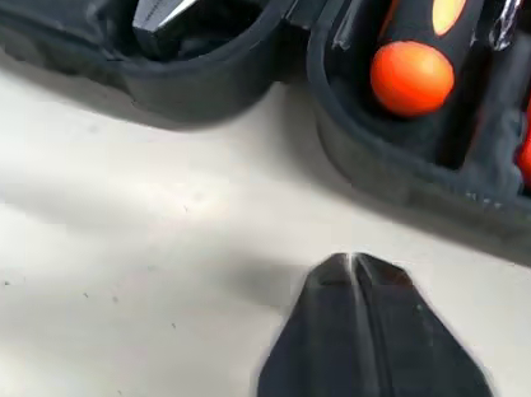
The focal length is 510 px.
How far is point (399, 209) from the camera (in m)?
0.123
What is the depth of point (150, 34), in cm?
11.6
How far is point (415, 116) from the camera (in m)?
0.120
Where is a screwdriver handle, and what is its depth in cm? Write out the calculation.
Position in the image: (419, 54)
Opposite edges: (391, 7), (473, 39)
Apparent size = sqrt((473 - 391)**2 + (39 - 7)**2) = 88 px
True size ~ 2.1 cm
Distance from the camera = focal length * true size / apparent size = 510 * 2.1 / 88 = 12.2 cm
